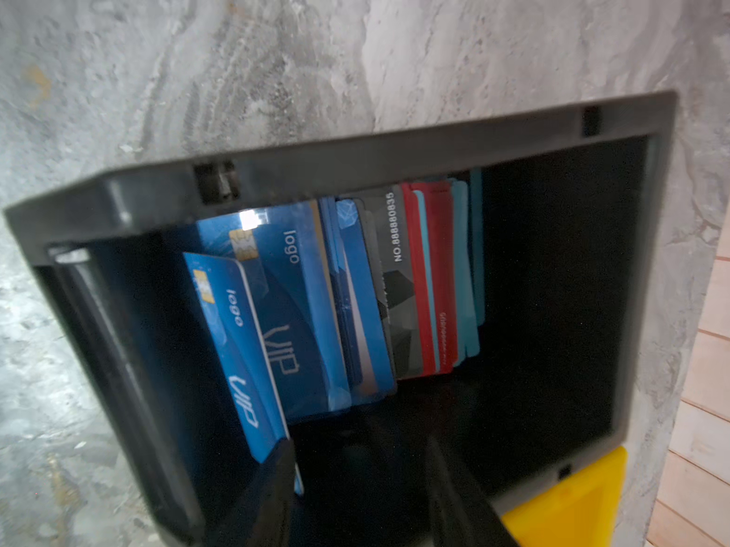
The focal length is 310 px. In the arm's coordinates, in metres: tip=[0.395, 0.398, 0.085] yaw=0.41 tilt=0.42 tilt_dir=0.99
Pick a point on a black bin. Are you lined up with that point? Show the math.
Black bin: pixel (368, 159)
Spot straight below the gripper: (319, 378)
Offset right in the image ≈ -0.002 m
Offset up in the image ≈ 0.077 m
Image right, in the arm's axes = (cos(yaw), sin(yaw)) = (cos(0.41), sin(0.41)) = (0.917, 0.399)
Image up, in the arm's axes = (-sin(yaw), cos(yaw)) = (-0.399, 0.917)
Move = offset right × image right + offset up × image up = -0.002 × (0.917, 0.399) + 0.077 × (-0.399, 0.917) = (-0.033, 0.070) m
Target = tip + move = (0.395, 0.398) + (-0.033, 0.070) = (0.362, 0.468) m
Distance to move = √((-0.033)² + 0.070²) = 0.077 m
Lined up (within 0.02 m)? 0.077 ≥ 0.02, so no
